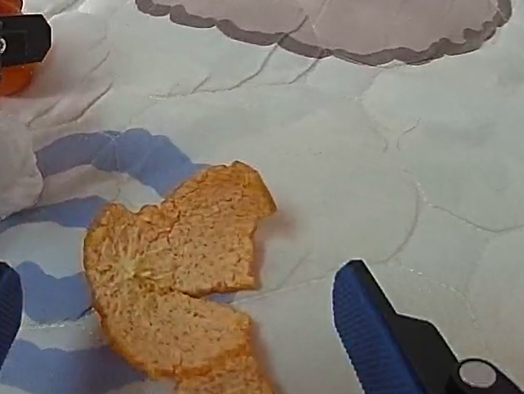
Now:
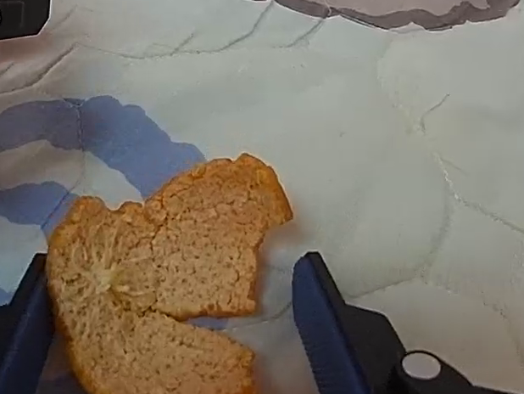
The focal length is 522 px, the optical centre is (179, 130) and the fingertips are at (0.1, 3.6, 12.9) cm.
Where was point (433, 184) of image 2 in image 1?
[405, 190]
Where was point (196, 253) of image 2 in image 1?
[205, 242]
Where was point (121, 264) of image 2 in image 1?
[144, 255]
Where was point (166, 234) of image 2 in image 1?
[179, 229]
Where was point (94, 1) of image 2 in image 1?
[125, 47]
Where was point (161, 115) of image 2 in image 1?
[182, 142]
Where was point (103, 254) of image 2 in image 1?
[129, 248]
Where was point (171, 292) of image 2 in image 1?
[187, 274]
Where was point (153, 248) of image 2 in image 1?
[170, 240]
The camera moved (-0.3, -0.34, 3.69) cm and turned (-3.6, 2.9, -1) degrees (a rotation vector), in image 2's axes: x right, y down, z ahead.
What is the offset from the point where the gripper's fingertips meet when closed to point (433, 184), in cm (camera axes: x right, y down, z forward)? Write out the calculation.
In image 1: (405, 190)
Lens distortion: noticeable, but triangulation still works here
Without the rotation = (405, 190) rotated by (3.6, -2.9, 1) degrees = (372, 160)
Parallax in x = 372 - 433 = -61 px
Pixels from centre = 372 - 179 = 193 px
Depth = (focal length * move right - pixels from centre * move ahead) / parallax = (522 * (-0.3) - 193 * 3.69) / (-61) = (-156.6 - 712.17) / (-61) = -868.77 / (-61) = 14.2 cm
Right of the camera ≈ 7.6 cm
Down from the camera ≈ 1.6 cm
From the fingertips = (right, down, depth) - fingertips = (7.6, 1.6, 14.2) - (0.1, 3.6, 12.9) = (7.5, -2.0, 1.3) cm
Between the fingers? no
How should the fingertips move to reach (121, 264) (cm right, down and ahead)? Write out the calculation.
In image 1: (144, 255)
Lens distortion: small
Without the rotation = (144, 255) rotated by (3.6, -2.9, 1) degrees = (116, 220)
Parallax in y = 220 - 264 = -44 px
Pixels from centre = 220 - 130 = 90 px
Depth = (focal length * move down - pixels from centre * move ahead) / parallax = (522 * (-0.34) - 90 * 3.69) / (-44) = (-177.48 - 332.1) / (-44) = -509.58 / (-44) = 11.6 cm
Right of the camera = (x - centre x) * depth / focal length = (121 - 179) * 11.6 / 522 = -1.3 cm
Down from the camera = (y - centre y) * depth / focal length = (264 - 130) * 11.6 / 522 = 3.0 cm
From the fingertips = (right, down, depth) - fingertips = (-1.3, 3.0, 11.6) - (0.1, 3.6, 12.9) = (-1.4, -0.6, -1.3) cm
Between the fingers? yes
